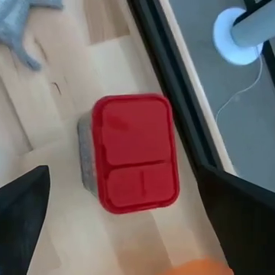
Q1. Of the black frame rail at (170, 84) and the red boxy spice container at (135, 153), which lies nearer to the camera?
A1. The red boxy spice container sits closer.

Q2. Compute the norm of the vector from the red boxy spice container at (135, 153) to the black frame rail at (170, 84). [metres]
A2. It comes to 0.115 metres.

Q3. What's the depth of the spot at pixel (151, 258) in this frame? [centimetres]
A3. The depth is 22.7 centimetres.

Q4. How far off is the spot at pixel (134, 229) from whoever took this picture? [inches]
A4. That's 8.8 inches.

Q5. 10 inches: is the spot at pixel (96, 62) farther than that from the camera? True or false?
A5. False

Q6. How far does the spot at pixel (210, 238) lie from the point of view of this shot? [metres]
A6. Its depth is about 0.249 metres.

